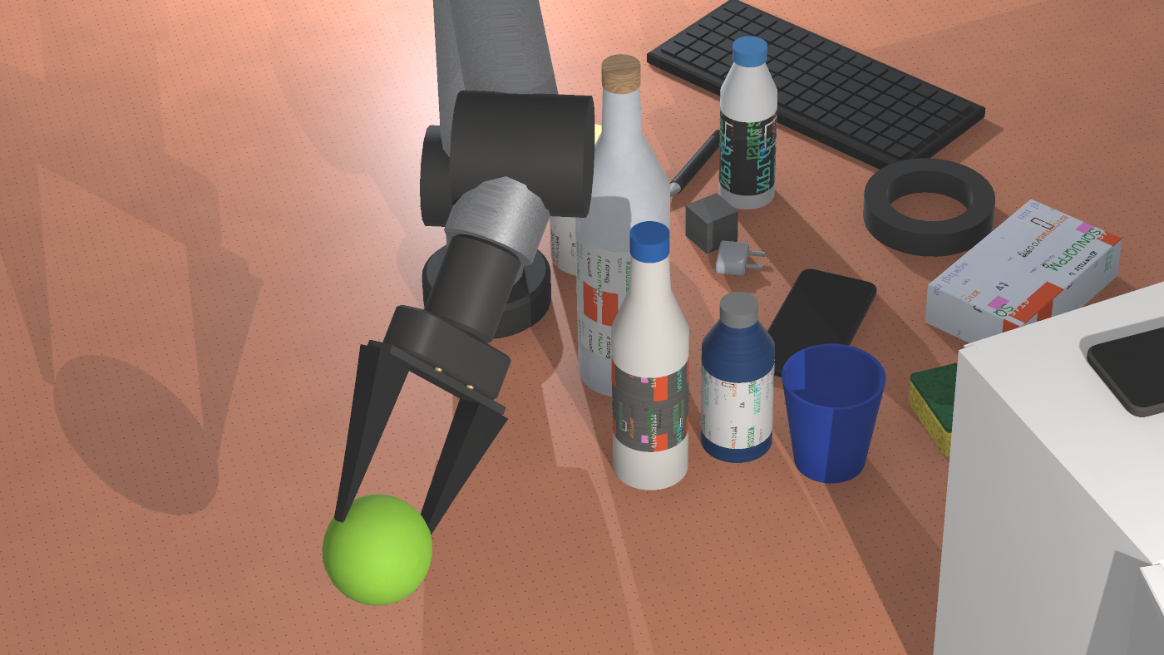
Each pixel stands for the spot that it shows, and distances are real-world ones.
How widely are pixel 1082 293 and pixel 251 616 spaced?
764 mm

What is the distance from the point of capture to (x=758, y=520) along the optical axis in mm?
2218

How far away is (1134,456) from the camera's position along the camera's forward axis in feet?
5.827

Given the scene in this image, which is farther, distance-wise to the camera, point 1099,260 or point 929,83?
point 929,83

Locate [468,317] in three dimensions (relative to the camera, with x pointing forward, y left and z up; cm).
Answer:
(190.9, 7.6, 0.6)

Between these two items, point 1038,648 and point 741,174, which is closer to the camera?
point 1038,648

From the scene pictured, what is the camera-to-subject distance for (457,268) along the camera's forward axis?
6.288ft

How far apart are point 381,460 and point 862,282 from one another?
456mm

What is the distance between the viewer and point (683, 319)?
217.5cm

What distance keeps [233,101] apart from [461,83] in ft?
1.583

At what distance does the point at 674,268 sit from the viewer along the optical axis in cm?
247.4

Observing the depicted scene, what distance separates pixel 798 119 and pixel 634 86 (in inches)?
18.61

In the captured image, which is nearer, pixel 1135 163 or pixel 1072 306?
pixel 1072 306

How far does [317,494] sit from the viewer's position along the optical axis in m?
2.251

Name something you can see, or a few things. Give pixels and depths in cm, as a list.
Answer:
- block (711,223): 247.1 cm
- marker (695,164): 257.6 cm

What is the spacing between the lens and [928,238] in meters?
2.468

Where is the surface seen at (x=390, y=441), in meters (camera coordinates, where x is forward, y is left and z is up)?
(2.300, 0.155, -0.092)

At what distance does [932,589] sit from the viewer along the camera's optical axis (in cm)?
215.5
